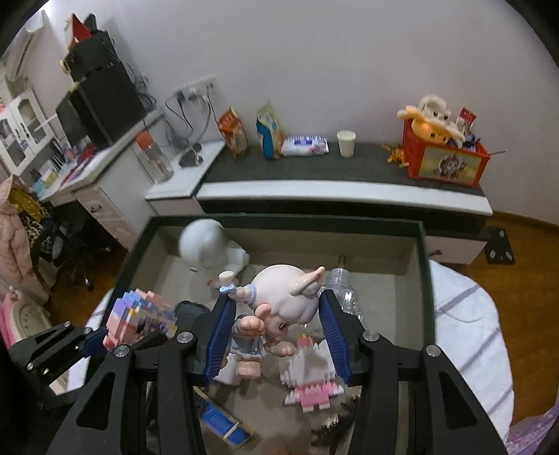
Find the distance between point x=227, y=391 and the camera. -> 0.147 meters
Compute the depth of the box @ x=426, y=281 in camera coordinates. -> 0.132 meters
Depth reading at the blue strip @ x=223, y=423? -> 0.114 meters
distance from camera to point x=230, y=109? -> 0.868 meters
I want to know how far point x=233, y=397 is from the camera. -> 0.143 meters
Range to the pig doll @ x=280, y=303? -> 0.103 meters
